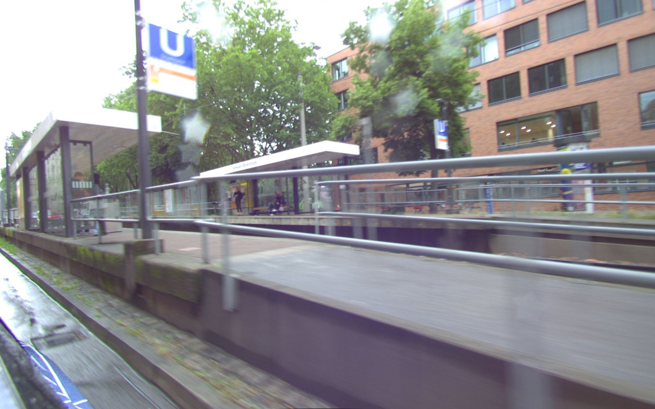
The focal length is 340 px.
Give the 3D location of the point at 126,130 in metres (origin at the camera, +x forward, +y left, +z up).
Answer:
(8.90, 5.14, 1.87)

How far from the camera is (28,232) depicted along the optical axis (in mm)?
11053

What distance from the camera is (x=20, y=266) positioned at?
30.0ft

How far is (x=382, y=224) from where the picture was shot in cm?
1195

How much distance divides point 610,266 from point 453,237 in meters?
4.20

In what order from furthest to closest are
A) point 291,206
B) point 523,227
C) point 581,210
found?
point 291,206 → point 523,227 → point 581,210

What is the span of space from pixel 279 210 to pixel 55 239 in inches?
433

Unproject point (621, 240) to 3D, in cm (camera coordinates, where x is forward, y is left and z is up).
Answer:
(810, -710, -86)

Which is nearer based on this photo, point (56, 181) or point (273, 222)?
point (56, 181)

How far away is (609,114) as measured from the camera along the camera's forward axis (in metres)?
21.2

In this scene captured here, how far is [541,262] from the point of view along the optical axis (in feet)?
26.6

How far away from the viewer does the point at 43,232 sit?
33.9 ft

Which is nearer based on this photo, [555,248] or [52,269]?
[52,269]

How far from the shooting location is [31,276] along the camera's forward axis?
7645mm

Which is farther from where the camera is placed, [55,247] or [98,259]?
[55,247]

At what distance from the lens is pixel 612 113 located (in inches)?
828

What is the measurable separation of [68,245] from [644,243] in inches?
504

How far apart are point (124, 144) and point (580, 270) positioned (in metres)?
12.5

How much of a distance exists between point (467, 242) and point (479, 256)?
162 cm

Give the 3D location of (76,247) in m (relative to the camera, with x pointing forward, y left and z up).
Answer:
(6.56, 4.74, -0.82)

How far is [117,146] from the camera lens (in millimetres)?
10729

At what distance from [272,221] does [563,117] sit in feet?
77.1

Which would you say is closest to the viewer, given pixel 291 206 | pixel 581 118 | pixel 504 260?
pixel 504 260
